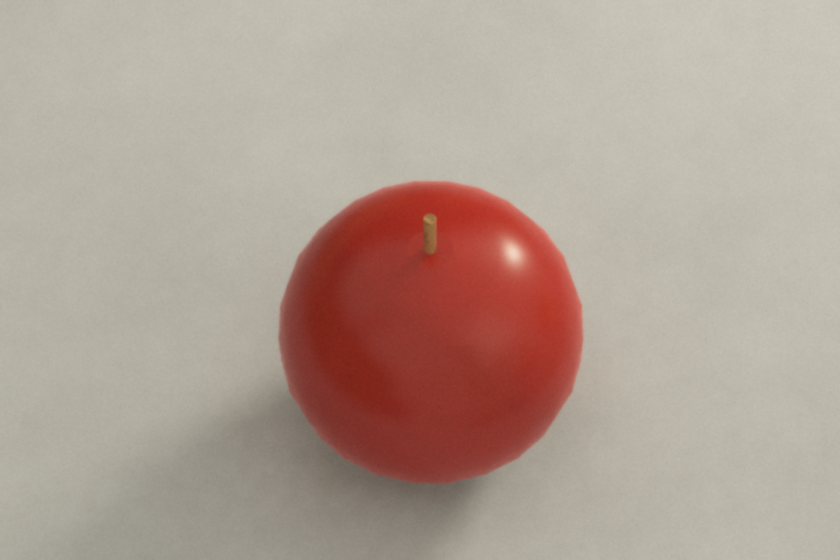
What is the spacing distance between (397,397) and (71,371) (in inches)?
3.78

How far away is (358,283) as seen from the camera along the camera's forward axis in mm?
408

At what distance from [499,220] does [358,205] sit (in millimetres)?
30

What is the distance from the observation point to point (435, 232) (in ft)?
1.32

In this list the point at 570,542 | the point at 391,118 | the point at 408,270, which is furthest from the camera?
the point at 391,118

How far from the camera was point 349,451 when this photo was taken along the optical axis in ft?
1.38

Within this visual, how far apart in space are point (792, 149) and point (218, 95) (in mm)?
144

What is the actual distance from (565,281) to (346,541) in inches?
2.93

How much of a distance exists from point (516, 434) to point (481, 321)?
27 mm

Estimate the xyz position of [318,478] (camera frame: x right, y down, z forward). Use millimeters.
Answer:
(-22, 44, 447)

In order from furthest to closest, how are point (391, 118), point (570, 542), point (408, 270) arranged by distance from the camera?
point (391, 118) > point (570, 542) > point (408, 270)

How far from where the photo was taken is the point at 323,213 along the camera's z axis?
1.607 ft

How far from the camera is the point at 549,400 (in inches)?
16.42

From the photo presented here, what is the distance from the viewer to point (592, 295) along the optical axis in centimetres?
47.5

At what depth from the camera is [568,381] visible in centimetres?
42.2

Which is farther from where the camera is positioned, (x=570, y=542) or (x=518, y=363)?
(x=570, y=542)

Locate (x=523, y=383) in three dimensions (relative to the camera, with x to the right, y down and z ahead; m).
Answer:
(0.021, 0.021, 0.409)

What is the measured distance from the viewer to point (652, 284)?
18.77 inches

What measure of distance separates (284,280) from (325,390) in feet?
0.23

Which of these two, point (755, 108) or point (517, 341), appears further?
point (755, 108)

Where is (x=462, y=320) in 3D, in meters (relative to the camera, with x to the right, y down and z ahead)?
(0.008, 0.008, 0.403)

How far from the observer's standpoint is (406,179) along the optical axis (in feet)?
1.63
